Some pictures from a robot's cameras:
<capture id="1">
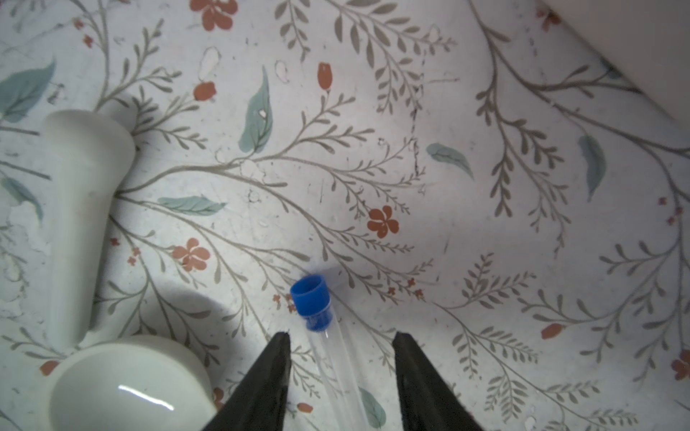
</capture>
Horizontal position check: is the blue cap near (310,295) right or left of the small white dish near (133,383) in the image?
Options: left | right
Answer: right
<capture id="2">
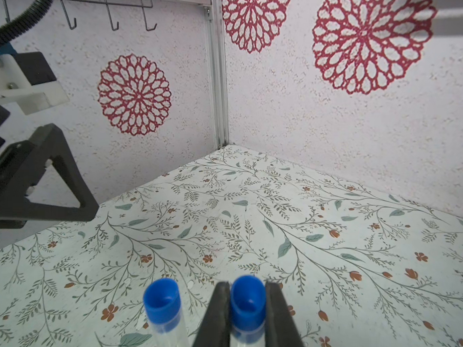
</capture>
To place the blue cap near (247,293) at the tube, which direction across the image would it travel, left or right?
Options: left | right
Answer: left
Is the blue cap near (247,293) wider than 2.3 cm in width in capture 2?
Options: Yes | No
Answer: No
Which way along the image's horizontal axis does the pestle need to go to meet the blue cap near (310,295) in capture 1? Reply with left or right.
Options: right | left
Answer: right
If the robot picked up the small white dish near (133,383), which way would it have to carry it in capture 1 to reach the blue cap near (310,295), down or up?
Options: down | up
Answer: up
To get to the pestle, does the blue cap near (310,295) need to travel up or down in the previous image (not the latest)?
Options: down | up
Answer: up
